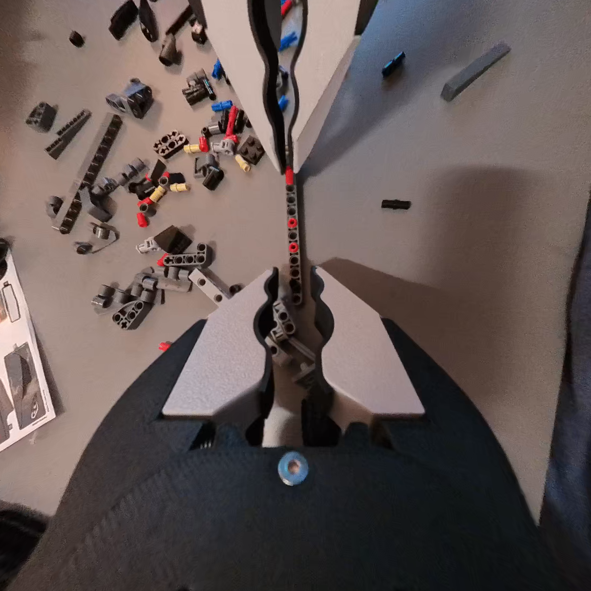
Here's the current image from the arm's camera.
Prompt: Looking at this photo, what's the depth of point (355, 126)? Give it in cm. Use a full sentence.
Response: Point (355, 126) sits 16.6 cm from the camera.

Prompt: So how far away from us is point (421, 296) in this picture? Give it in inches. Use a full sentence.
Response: Point (421, 296) sits 5.7 in from the camera.

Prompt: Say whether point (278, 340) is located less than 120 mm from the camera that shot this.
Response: no

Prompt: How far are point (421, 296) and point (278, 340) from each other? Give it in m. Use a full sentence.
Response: From point (421, 296) to point (278, 340) it is 0.088 m.

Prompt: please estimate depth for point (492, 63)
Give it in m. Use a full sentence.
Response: The range from the camera to point (492, 63) is 0.153 m.

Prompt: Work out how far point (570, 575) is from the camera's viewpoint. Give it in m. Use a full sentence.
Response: Measured from the camera, point (570, 575) is 0.115 m away.

